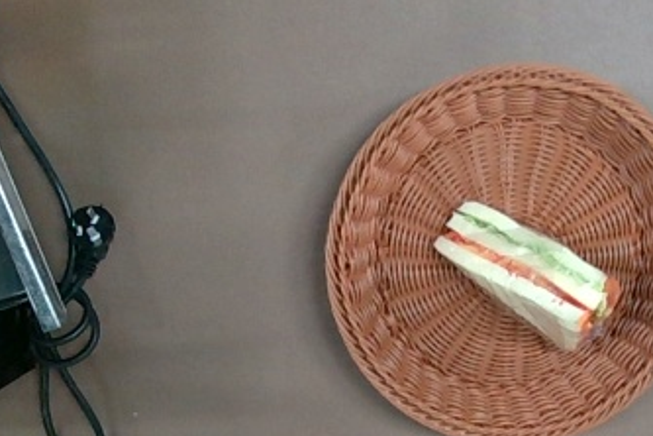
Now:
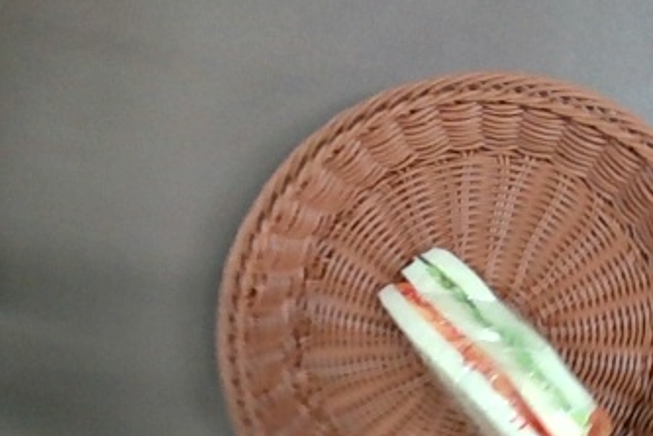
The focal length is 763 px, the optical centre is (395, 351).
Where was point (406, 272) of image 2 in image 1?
[450, 224]
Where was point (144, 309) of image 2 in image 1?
[264, 302]
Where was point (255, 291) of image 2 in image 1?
[349, 265]
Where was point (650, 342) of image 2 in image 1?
[635, 230]
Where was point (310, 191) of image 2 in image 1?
[370, 185]
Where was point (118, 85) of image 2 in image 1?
[210, 145]
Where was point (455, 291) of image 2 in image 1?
[489, 228]
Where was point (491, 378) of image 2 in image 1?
[531, 278]
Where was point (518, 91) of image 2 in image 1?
[499, 77]
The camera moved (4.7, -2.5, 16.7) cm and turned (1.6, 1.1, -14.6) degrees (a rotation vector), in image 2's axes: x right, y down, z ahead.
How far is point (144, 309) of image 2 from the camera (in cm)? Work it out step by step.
Same point in image 1: (264, 302)
Lens distortion: small
With the camera's turn undone = (264, 302) rotated by (-1.6, -1.1, 14.6) degrees = (263, 290)
Disparity in x = 263 − 144 = 119 px
Pixels from centre = 263 − 395 = -132 px
Depth = (focal length × move right − pixels from centre × move ahead) ÷ disparity = (763 × 4.7 − (-132) × 16.7) ÷ 119 = (3586.1 − (-2204.4)) ÷ 119 = 5790.5 ÷ 119 = 48.7 cm
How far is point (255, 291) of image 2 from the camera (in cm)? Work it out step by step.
Same point in image 1: (349, 265)
Lens distortion: small
With the camera's turn undone = (349, 265) rotated by (-1.6, -1.1, 14.6) degrees = (355, 276)
Disparity in x = 355 − 255 = 100 px
Pixels from centre = 355 − 395 = -40 px
Depth = (focal length × move right − pixels from centre × move ahead) ÷ disparity = (763 × 4.7 − (-40) × 16.7) ÷ 100 = (3586.1 − (-668)) ÷ 100 = 4254.1 ÷ 100 = 42.5 cm
